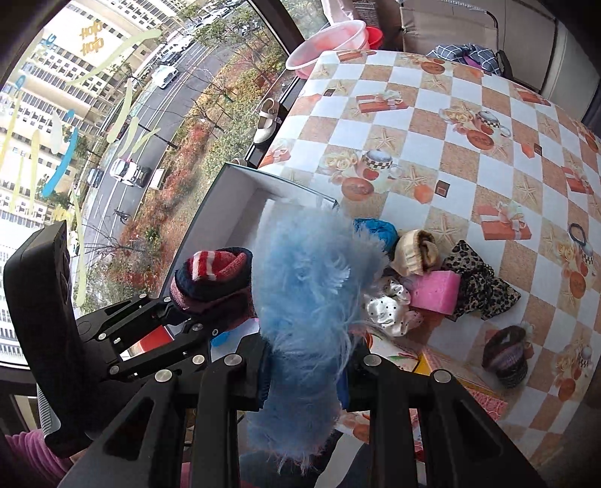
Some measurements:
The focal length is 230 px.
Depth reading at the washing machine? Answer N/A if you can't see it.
N/A

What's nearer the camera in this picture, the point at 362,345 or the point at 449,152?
Closer: the point at 362,345

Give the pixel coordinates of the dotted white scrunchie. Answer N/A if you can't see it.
387,304

